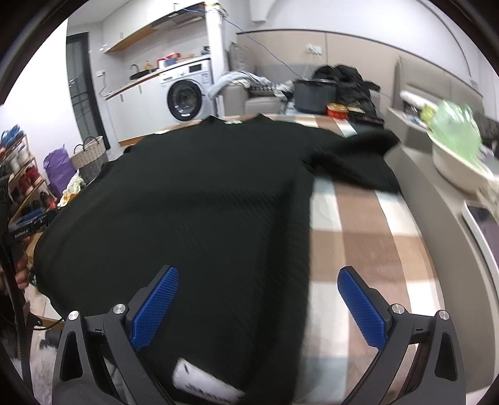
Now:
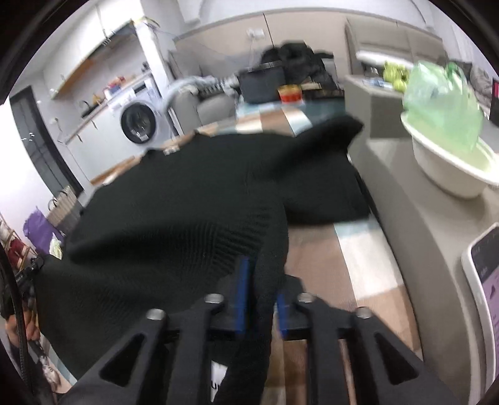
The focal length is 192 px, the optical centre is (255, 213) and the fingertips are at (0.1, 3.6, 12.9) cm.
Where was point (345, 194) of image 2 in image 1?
[383, 176]
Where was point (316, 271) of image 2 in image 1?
[363, 211]
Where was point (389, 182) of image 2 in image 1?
[415, 172]
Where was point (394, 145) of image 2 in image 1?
[420, 155]
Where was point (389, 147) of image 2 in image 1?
[417, 155]
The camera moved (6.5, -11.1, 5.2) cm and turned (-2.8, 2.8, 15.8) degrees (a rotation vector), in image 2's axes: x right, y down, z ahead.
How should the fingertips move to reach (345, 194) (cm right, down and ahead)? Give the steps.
Match in image 1: (383, 176)
Lens distortion: too large to triangulate
Estimated depth ≈ 23.2 cm
Right of the camera ≈ 11.8 cm
Down from the camera ≈ -2.5 cm
Offset = (right, down, depth) - fingertips = (11.8, -2.5, 23.2) - (0.1, 3.6, 12.9) = (11.7, -6.1, 10.3) cm
Between the fingers? no
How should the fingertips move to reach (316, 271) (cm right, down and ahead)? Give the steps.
Match in image 1: (363, 211)
Lens distortion: too large to triangulate
Estimated depth ≈ 18.3 cm
Right of the camera ≈ 6.2 cm
Down from the camera ≈ 5.9 cm
Offset = (right, down, depth) - fingertips = (6.2, 5.9, 18.3) - (0.1, 3.6, 12.9) = (6.1, 2.3, 5.4) cm
Between the fingers? no
